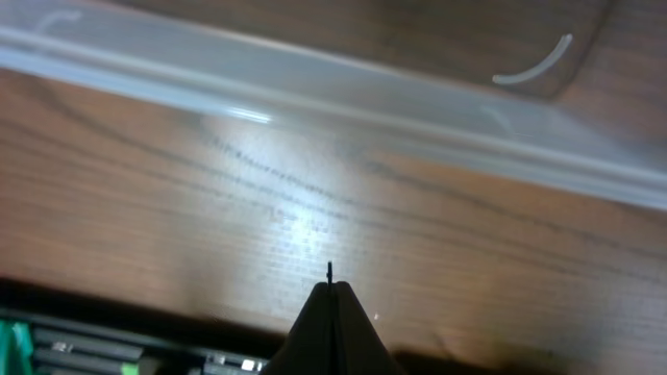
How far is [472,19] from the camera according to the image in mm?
163

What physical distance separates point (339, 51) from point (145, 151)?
0.128 m

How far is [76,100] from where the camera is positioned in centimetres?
19.2

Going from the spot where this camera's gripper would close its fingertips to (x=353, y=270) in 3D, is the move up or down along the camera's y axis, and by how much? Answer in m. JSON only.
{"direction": "down", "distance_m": 0.022}

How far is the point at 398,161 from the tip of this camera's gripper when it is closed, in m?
0.118

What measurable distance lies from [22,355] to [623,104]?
1.386 ft

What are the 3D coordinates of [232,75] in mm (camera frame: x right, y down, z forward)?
(-52, -59, 181)

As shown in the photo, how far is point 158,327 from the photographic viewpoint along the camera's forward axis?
251 millimetres

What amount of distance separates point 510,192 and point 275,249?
5.88 inches

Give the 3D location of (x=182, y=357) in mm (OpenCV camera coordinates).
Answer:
(-108, 127, 247)

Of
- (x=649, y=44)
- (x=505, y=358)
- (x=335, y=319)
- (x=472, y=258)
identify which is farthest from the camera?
(x=505, y=358)

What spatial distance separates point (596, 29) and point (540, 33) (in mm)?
26

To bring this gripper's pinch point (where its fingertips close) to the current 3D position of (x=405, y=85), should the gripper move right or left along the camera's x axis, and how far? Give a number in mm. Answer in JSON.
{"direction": "right", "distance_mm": 40}

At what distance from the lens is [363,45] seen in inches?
6.73

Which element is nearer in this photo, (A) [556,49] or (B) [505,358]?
(A) [556,49]

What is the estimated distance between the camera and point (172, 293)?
0.245 metres

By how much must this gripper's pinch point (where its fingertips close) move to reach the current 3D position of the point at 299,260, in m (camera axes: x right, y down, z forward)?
(-0.020, 0.015, 0.132)

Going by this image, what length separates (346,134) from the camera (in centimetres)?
19.0

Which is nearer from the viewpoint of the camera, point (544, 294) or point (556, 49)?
point (556, 49)

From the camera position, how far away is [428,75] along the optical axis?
17.5 cm

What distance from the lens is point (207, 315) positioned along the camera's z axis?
25.2 cm

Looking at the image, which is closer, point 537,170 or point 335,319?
point 335,319

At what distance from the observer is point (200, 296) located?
24.4cm

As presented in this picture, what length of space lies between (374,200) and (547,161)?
0.100 meters

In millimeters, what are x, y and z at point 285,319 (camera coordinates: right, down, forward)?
(-33, 98, 248)

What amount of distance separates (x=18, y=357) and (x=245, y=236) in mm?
199

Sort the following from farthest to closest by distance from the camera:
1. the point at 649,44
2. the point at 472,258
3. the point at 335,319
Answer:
the point at 472,258
the point at 649,44
the point at 335,319
